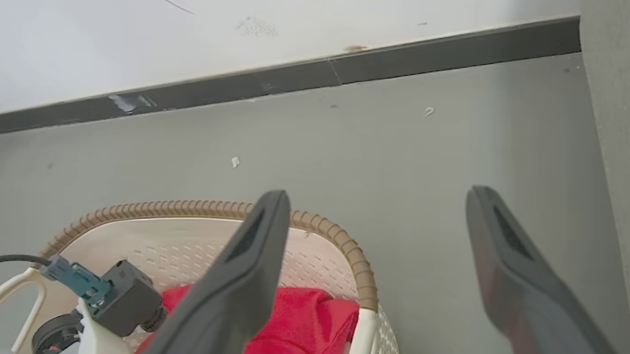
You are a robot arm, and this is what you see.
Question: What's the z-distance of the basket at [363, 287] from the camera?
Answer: 244mm

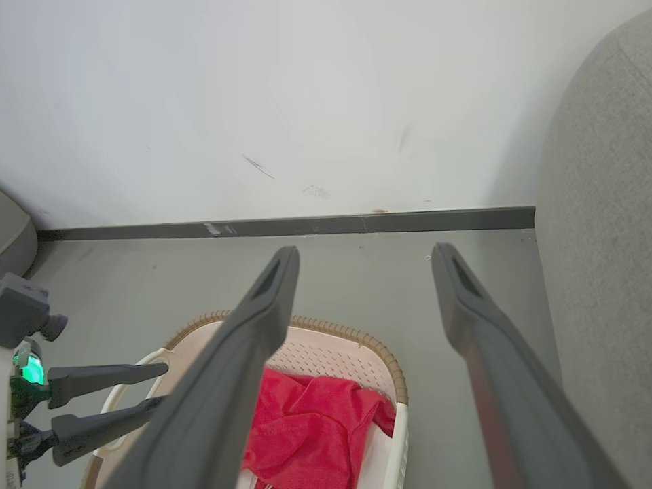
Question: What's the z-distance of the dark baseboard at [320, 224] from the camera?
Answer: 648mm

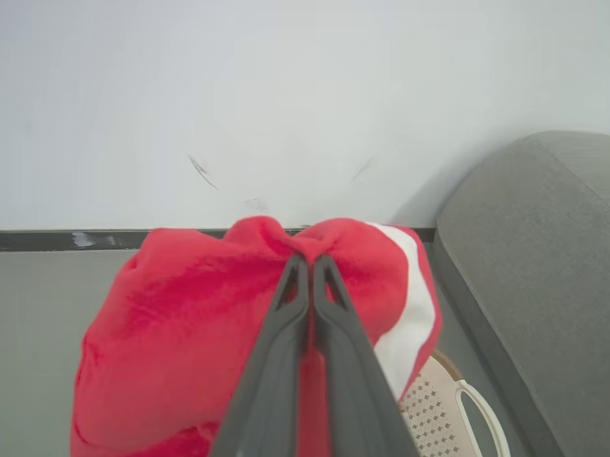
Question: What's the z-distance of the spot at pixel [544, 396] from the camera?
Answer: 381mm

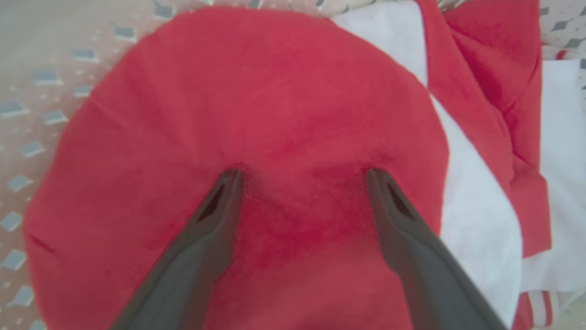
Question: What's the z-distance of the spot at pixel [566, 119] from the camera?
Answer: 141mm

